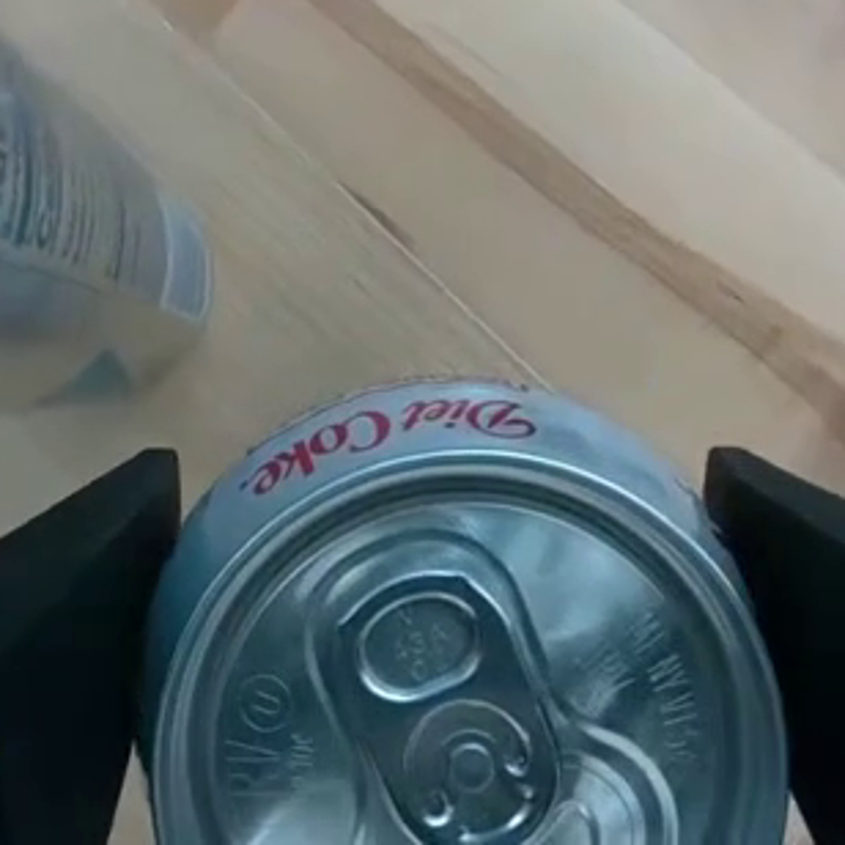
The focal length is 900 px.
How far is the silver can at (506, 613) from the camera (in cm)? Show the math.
Physical size ≈ 5.5 cm
Edges: (152, 613), (750, 613)
Apparent size = 750 − 152 = 598 px
Depth = focal length × physical size ÷ apparent size = 900 × 5.5 ÷ 598 = 8.3 cm
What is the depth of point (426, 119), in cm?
24.9
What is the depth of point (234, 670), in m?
0.08
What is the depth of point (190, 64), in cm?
25.0
